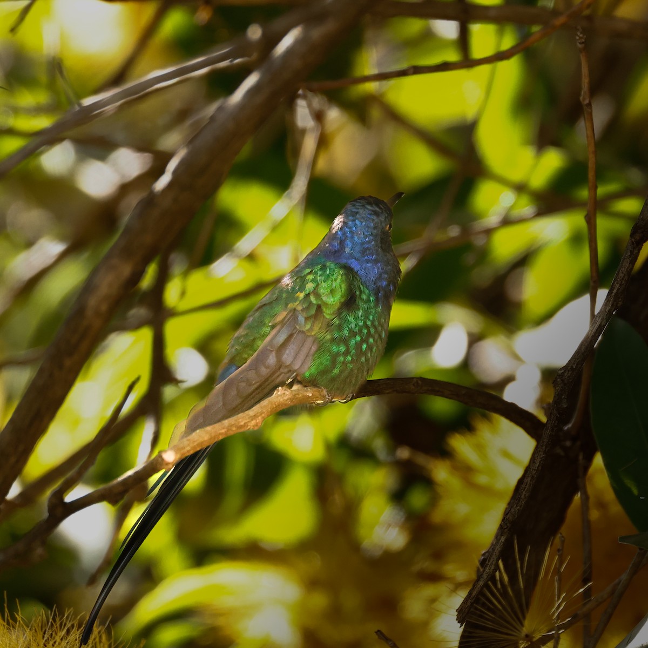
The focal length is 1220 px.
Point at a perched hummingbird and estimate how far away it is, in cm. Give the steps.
Position in the image: (295, 342)
Endpoints: (81, 640), (398, 193)
Size in pixels = √((398 - 81)² + (640 - 193)²) = 548 px
Actual size ≈ 14.5 cm
Depth = focal length × actual size / size in pixels = 1220 × 14.5 / 548 = 32.3 cm
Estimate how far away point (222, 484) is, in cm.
45.9
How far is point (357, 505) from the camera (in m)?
0.427
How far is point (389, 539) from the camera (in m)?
0.412
